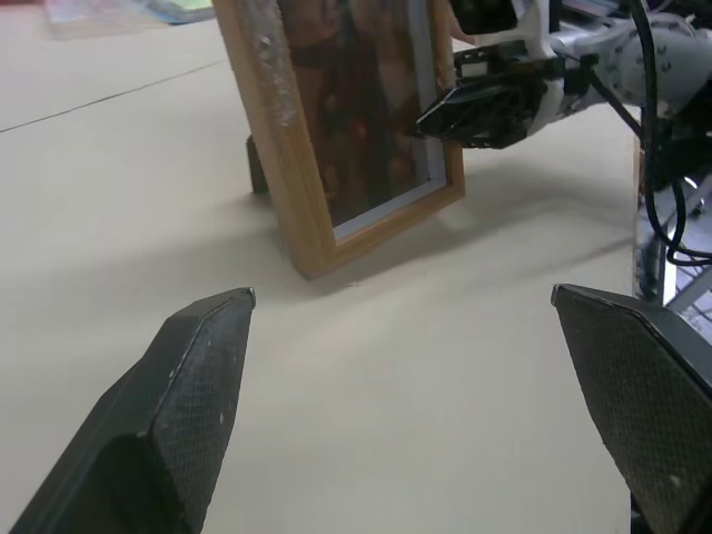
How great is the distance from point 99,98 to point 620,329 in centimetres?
43.0

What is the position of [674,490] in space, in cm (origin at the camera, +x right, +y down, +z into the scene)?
(4.7, 3.3, 6.4)

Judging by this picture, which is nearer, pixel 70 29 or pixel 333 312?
pixel 333 312

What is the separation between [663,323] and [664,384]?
1.1cm

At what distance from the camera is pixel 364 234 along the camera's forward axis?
239 millimetres

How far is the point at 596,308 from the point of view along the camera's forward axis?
83mm

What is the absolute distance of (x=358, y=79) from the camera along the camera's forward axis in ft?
0.717

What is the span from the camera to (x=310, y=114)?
0.677 feet

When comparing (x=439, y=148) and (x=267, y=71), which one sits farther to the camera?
(x=439, y=148)

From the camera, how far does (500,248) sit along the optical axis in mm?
285

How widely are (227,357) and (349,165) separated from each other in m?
0.164

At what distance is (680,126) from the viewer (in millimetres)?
295

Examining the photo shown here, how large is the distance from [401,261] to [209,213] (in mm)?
124

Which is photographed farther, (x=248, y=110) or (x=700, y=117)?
(x=700, y=117)

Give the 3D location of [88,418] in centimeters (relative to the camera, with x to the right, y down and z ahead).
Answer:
(-3.7, 2.1, 6.0)

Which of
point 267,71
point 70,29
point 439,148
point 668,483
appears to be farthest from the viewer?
point 70,29

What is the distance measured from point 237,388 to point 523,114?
233 mm

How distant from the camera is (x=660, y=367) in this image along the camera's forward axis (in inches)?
2.62

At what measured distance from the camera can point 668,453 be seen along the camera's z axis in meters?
0.065

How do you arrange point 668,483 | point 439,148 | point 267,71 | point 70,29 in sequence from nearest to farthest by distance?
1. point 668,483
2. point 267,71
3. point 439,148
4. point 70,29

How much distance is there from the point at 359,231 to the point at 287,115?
0.237 ft

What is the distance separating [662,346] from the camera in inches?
2.63

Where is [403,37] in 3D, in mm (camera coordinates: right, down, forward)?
(24, -120, 225)
